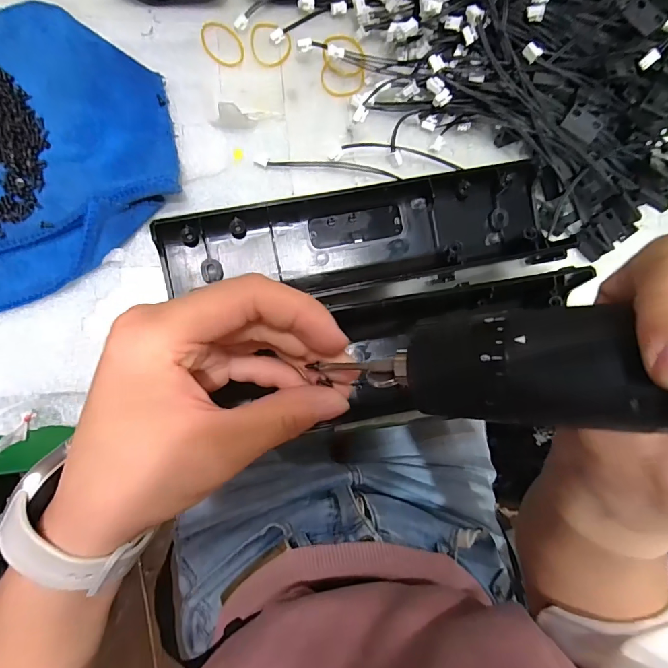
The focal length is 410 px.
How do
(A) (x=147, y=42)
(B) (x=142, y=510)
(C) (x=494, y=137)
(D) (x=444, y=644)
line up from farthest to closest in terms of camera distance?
(C) (x=494, y=137), (A) (x=147, y=42), (D) (x=444, y=644), (B) (x=142, y=510)

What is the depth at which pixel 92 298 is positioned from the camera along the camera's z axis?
0.241m

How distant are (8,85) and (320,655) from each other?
37.5 centimetres

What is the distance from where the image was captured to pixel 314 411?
0.166 m

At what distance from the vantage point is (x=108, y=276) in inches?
9.60

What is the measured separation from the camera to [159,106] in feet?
0.824

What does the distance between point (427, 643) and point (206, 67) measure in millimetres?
375

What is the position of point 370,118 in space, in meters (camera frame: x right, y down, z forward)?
(0.025, -0.149, 0.277)

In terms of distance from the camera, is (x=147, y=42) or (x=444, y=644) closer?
(x=444, y=644)

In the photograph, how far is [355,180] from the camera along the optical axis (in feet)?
0.902

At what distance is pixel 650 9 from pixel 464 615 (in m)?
0.401

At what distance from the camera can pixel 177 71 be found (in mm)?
256

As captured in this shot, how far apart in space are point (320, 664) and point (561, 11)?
1.375 ft

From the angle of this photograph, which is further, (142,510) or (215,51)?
(215,51)

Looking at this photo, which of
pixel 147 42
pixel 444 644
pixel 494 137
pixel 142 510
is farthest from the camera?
pixel 494 137

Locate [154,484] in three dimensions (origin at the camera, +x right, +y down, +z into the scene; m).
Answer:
(-0.063, 0.052, 0.141)

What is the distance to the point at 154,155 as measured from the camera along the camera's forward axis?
0.251 meters

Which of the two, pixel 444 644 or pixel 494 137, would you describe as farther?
pixel 494 137

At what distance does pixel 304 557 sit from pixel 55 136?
0.354 metres

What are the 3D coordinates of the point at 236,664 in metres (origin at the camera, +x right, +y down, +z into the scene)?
(-0.055, 0.185, 0.231)

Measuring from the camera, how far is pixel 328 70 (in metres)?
0.277

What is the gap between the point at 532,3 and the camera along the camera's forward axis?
256 mm

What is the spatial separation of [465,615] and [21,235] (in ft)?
1.184
